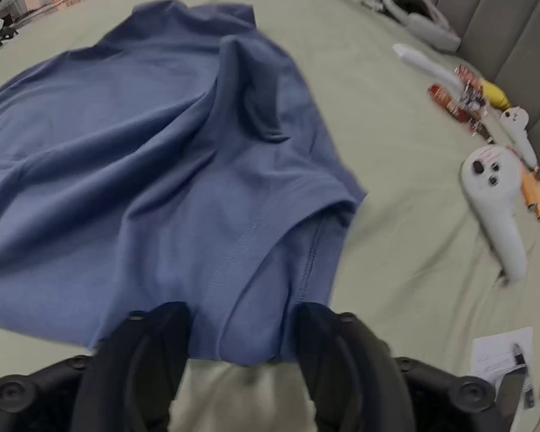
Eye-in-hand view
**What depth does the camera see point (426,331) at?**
11.5 centimeters

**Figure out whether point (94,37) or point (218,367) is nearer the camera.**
point (218,367)

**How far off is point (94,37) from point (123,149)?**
25.3 centimeters

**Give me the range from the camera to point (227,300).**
11.1 centimeters

